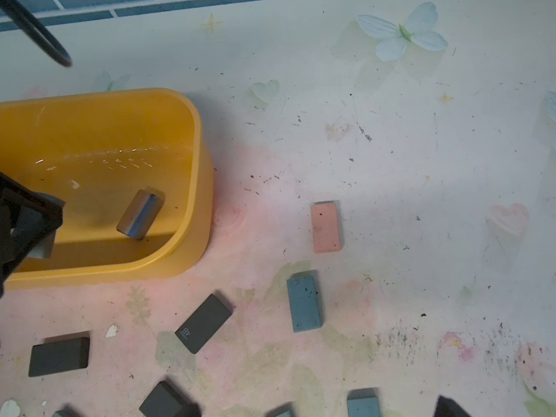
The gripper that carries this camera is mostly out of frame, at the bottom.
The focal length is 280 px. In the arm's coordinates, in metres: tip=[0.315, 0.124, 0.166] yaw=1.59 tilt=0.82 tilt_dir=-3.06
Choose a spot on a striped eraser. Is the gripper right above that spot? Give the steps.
Striped eraser: pixel (140, 214)
Spot straight below the gripper: (324, 383)
Offset right in the image ≈ -0.176 m
Offset up in the image ≈ 0.140 m
Image right, in the arm's axes = (cos(yaw), sin(yaw)) = (cos(1.59), sin(1.59)) = (-0.019, 1.000)
Image up, in the arm's axes = (-sin(yaw), cos(yaw)) = (-1.000, -0.019)
Move = offset right × image right + offset up × image up = -0.176 × (-0.019, 1.000) + 0.140 × (-1.000, -0.019) = (-0.137, -0.179) m
Goal = tip + move = (0.315, 0.124) + (-0.137, -0.179) = (0.178, -0.055) m
Distance to move = √((-0.137)² + (-0.179)²) = 0.225 m
Lined up (within 0.02 m)? 0.225 ≥ 0.02, so no
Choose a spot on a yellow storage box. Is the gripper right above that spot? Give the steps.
Yellow storage box: pixel (194, 163)
Spot straight below the gripper: (324, 383)
Offset right in the image ≈ -0.105 m
Offset up in the image ≈ 0.161 m
Image right, in the arm's axes = (cos(yaw), sin(yaw)) = (cos(1.59), sin(1.59)) = (-0.019, 1.000)
Image up, in the arm's axes = (-sin(yaw), cos(yaw)) = (-1.000, -0.019)
Move = offset right × image right + offset up × image up = -0.105 × (-0.019, 1.000) + 0.161 × (-1.000, -0.019) = (-0.159, -0.108) m
Goal = tip + move = (0.315, 0.124) + (-0.159, -0.108) = (0.156, 0.016) m
Distance to move = √((-0.159)² + (-0.108)²) = 0.192 m
Lined up (within 0.02 m)? 0.192 ≥ 0.02, so no
